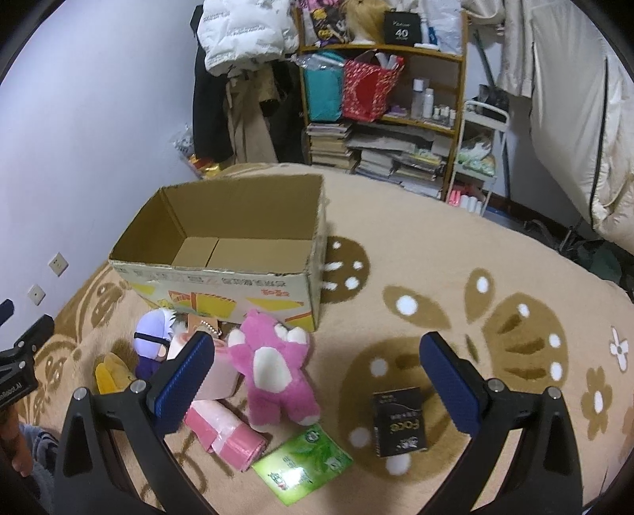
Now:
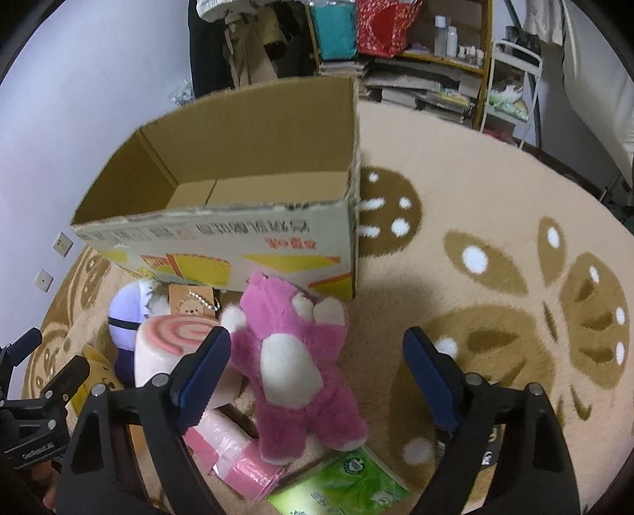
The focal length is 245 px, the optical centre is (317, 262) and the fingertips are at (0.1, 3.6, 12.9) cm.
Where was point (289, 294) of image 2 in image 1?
[272, 323]
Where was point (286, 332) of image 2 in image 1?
[270, 346]
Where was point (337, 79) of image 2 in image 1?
[311, 175]
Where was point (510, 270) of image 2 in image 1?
[435, 312]
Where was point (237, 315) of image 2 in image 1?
[239, 335]
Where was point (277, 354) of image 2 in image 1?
[263, 359]
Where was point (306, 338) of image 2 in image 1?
[282, 351]
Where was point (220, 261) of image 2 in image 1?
[230, 300]
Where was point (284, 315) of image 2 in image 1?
[269, 336]
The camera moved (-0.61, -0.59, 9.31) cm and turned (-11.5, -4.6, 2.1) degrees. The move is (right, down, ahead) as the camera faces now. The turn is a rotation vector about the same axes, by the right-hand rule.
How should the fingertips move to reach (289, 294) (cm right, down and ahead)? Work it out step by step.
Match in image 1: (272, 323)
Lens distortion: too large to triangulate
Depth ≈ 14.6 cm
Right of the camera = (x - centre x) * depth / focal length = (289 - 317) * 14.6 / 245 = -1.7 cm
Down from the camera = (y - centre y) * depth / focal length = (294 - 262) * 14.6 / 245 = 1.9 cm
Offset = (right, down, depth) - fingertips = (-1.7, 1.9, 14.6) - (0.1, 3.6, 12.9) = (-1.8, -1.7, 1.7) cm
Between the fingers? no
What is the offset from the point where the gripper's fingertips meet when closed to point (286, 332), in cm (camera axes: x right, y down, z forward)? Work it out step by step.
Match in image 1: (270, 346)
Lens distortion: too large to triangulate
Depth ≈ 13.6 cm
Right of the camera = (x - centre x) * depth / focal length = (286 - 317) * 13.6 / 245 = -1.7 cm
Down from the camera = (y - centre y) * depth / focal length = (332 - 262) * 13.6 / 245 = 3.9 cm
Offset = (right, down, depth) - fingertips = (-1.7, 3.9, 13.6) - (0.1, 3.6, 12.9) = (-1.8, 0.3, 0.7) cm
Between the fingers? maybe
